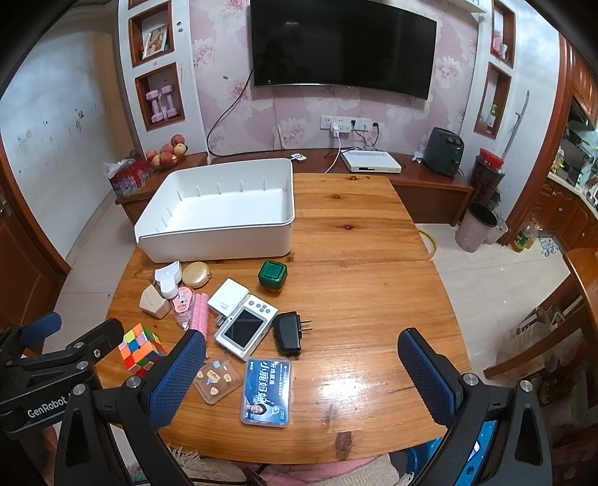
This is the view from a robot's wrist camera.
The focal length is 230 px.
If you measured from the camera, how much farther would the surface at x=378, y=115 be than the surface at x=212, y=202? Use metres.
0.667 metres

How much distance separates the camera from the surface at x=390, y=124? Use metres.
1.233 metres

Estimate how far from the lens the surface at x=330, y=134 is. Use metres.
1.292 metres

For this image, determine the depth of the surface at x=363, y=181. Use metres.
0.588 metres

